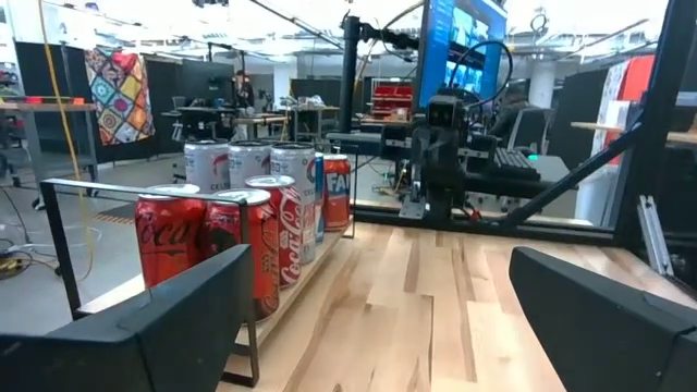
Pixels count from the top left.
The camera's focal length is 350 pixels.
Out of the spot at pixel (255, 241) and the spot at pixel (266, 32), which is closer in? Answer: The spot at pixel (255, 241) is in front.
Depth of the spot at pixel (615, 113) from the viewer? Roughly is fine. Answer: Estimated at 271 cm.
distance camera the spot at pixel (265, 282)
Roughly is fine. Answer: The spot at pixel (265, 282) sits about 33 cm away.
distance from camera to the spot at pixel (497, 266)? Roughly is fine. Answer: The spot at pixel (497, 266) sits about 59 cm away.
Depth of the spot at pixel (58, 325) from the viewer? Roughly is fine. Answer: It's 172 cm away.
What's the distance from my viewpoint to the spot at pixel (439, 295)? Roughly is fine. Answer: Roughly 49 cm from the viewpoint.
